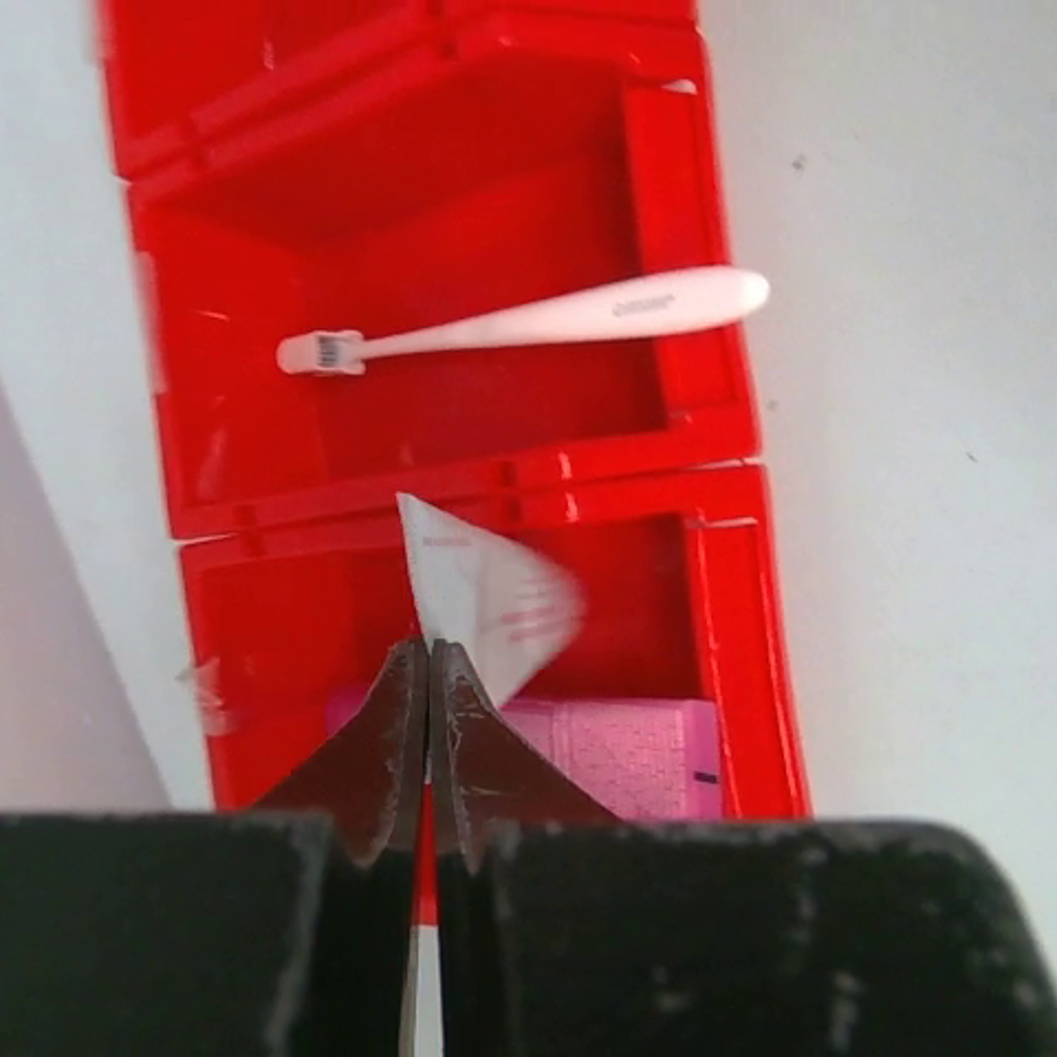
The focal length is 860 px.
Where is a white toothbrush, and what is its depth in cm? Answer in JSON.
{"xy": [699, 298], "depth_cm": 21.8}
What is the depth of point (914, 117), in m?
0.238
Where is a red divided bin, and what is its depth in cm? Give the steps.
Location: (531, 164)
Endpoints: (149, 304), (721, 222)
Span in pixels = sqrt((721 - 149)^2 + (304 - 222)^2) = 578 px
Real span: about 17.7 cm
Depth = focal length * real span / span in pixels = 860 * 17.7 / 578 = 26.3 cm
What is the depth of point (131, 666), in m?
0.417
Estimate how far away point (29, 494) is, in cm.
48.6
